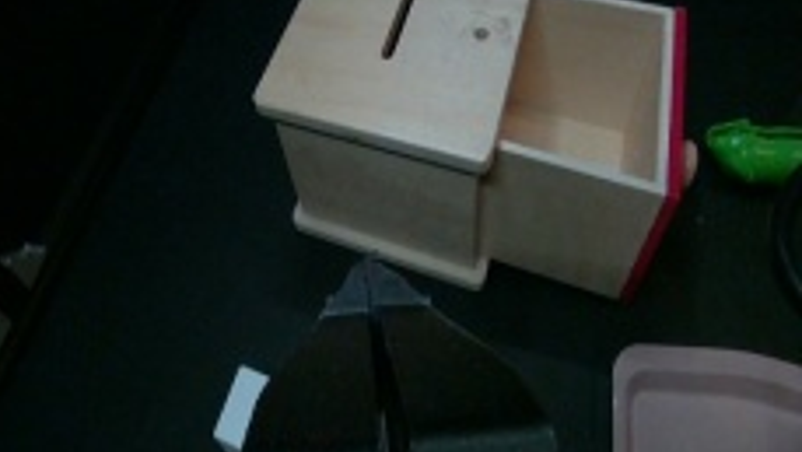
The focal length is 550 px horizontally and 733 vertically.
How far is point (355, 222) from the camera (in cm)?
40.4
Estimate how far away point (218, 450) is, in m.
0.371
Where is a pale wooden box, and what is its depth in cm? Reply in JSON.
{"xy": [443, 110], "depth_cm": 31.3}
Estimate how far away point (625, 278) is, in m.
0.338
